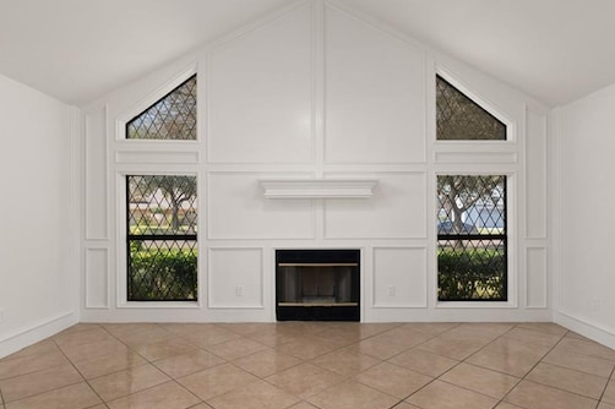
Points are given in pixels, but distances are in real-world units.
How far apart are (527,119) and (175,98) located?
423cm

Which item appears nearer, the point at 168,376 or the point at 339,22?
the point at 168,376

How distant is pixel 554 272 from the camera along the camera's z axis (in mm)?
4063

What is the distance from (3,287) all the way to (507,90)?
560 cm

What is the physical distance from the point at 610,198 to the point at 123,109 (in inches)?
208

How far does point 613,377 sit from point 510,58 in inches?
120

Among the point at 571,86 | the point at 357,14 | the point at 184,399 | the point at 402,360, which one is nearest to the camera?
the point at 184,399

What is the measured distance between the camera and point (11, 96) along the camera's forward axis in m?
3.36

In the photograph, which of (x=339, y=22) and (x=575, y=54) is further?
(x=339, y=22)

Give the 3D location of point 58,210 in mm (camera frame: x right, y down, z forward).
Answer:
(-2765, 65, 3967)

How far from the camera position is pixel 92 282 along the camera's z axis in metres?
4.19

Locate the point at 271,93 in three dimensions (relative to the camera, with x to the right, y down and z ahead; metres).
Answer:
(-0.43, -1.32, 4.25)

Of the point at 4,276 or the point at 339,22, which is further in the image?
the point at 339,22

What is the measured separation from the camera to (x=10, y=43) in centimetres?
294

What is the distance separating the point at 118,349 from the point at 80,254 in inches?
58.2

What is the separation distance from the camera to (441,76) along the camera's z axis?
14.1 feet

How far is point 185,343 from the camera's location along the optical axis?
346 cm

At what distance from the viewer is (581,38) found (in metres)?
2.99

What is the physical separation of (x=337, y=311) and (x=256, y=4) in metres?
3.63

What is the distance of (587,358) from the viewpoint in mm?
3033

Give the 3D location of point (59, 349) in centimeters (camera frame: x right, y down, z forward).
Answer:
(-235, 138, 336)

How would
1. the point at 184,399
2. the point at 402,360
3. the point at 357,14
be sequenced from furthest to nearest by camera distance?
1. the point at 357,14
2. the point at 402,360
3. the point at 184,399

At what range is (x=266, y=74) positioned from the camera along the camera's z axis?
4275 mm
